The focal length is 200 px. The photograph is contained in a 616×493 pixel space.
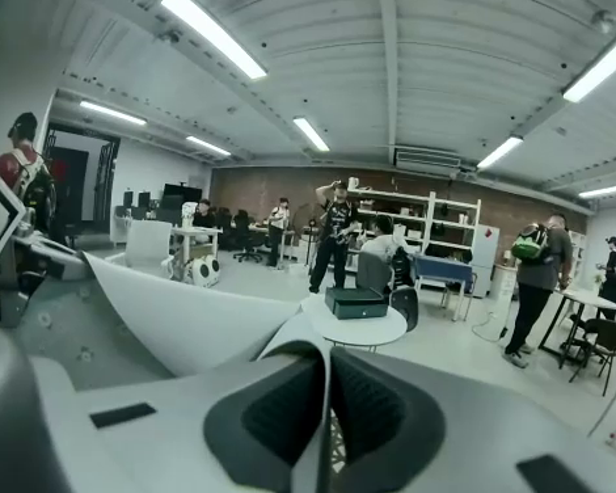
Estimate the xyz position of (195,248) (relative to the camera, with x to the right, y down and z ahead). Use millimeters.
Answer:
(-1608, 24, 2677)

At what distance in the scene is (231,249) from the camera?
5184 millimetres

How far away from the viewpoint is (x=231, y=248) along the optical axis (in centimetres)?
519.1

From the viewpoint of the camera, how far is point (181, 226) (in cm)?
258.5

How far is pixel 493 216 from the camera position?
3.211m

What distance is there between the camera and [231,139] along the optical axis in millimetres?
4441

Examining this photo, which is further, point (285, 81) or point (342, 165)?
point (342, 165)

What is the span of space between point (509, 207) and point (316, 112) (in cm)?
450.3

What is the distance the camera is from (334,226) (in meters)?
2.522

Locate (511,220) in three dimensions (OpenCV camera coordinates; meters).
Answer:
(4.469, -0.600, 3.025)

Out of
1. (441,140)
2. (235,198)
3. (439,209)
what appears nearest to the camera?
(441,140)

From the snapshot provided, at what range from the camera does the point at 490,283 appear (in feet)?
10.867

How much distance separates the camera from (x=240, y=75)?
6.870 feet

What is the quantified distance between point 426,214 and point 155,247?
4359 mm

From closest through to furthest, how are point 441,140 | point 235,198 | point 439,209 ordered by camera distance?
point 441,140
point 439,209
point 235,198

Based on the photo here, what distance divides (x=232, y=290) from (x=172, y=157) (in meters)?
4.313

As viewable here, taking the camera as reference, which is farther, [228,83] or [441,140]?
[441,140]

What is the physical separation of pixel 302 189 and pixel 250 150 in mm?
1780

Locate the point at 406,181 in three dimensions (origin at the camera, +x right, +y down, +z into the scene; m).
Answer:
(2.170, -1.462, 3.933)

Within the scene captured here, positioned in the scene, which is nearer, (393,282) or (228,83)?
(393,282)

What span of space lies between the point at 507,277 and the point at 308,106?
5.044m

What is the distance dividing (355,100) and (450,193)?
2854mm

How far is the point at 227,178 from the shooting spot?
5526mm
